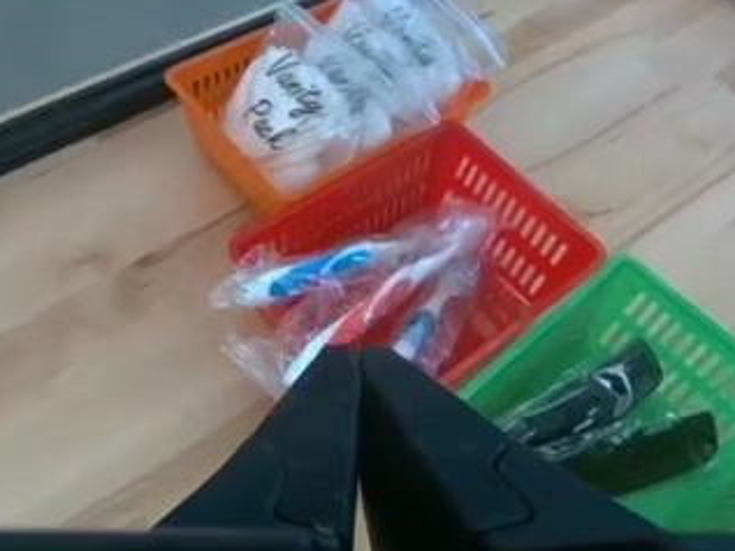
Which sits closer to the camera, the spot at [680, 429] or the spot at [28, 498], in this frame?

the spot at [28, 498]

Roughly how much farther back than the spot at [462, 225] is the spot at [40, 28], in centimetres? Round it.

140 centimeters

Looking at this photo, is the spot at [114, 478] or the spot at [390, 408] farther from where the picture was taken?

the spot at [114, 478]

